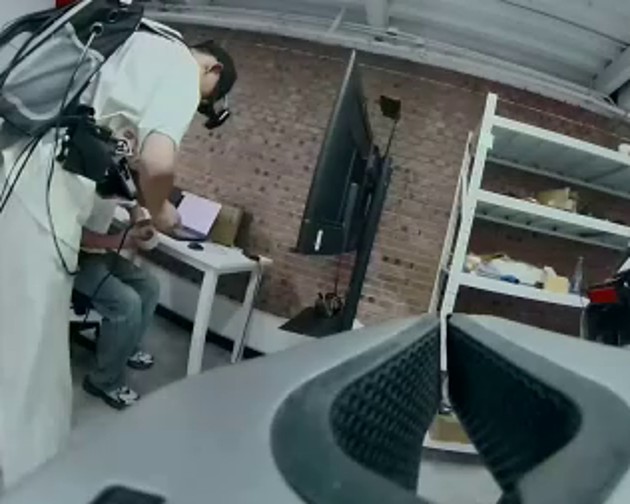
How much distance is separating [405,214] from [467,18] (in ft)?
5.23

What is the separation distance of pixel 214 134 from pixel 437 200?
6.130 feet

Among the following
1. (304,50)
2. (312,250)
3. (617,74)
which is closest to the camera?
(312,250)

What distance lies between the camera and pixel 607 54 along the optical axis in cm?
115.5

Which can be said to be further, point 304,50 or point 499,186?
point 304,50

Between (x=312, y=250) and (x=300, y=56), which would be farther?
(x=300, y=56)

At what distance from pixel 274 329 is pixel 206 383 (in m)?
2.29

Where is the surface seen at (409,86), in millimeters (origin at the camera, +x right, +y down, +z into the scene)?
(646, -1240, 1963)

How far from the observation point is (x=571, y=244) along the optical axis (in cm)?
160.7

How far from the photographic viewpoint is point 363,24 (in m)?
2.08

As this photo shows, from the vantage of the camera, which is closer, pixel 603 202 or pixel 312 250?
pixel 312 250

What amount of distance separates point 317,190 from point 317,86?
5.491 feet

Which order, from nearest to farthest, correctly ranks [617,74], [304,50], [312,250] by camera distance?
[312,250], [617,74], [304,50]

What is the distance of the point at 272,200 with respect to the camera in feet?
7.55

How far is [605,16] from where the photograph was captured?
89.5 cm

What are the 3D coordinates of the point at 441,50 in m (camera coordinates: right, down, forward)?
(0.844, -1.485, 1.754)

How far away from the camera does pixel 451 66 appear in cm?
182.3

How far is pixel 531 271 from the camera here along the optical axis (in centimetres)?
135.1

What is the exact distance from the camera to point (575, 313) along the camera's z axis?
157.9cm

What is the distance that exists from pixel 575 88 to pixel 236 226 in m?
2.70

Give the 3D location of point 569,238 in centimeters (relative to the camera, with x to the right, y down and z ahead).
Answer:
(172.0, -0.3, 160.6)

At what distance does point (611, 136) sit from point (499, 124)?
53.91 inches

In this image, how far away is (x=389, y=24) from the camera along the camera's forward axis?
80.17 inches
